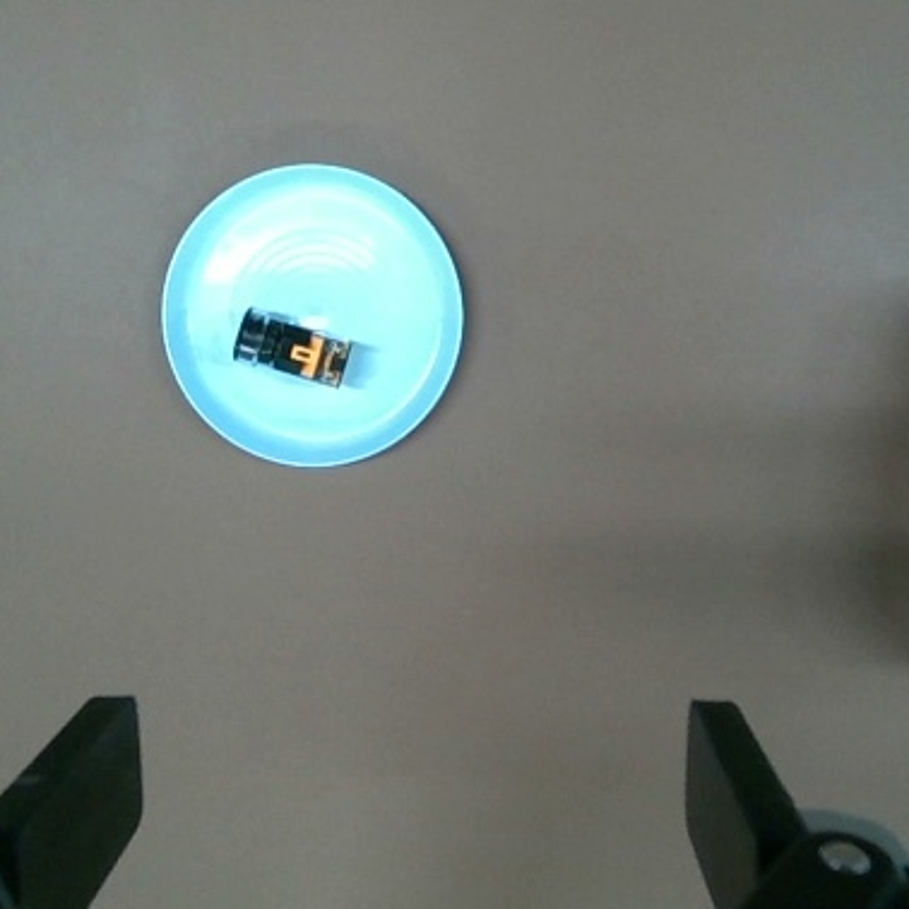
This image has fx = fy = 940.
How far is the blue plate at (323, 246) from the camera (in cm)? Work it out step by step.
Physical span ≈ 18.6 cm
Opposite edges: (206, 209), (418, 422)
Apparent span = √((418 − 206)² + (422 − 209)²) = 301 px
Distance = focal length × physical span / apparent span = 940 × 18.6 / 301 = 58.1 cm
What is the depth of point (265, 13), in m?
0.577
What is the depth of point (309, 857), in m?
0.621
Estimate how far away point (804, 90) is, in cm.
57.9
